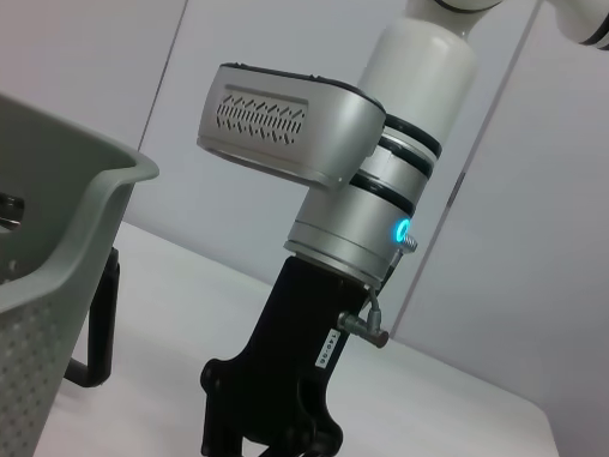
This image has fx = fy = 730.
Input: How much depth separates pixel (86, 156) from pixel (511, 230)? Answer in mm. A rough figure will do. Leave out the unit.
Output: 518
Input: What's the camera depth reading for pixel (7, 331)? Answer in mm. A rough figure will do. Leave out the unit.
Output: 246
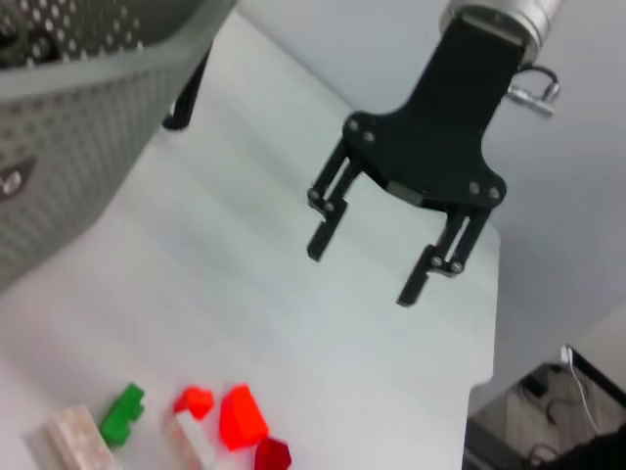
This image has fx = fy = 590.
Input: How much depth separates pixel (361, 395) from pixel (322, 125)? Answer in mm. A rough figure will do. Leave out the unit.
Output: 356
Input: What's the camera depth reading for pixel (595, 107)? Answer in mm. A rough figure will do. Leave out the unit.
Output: 816
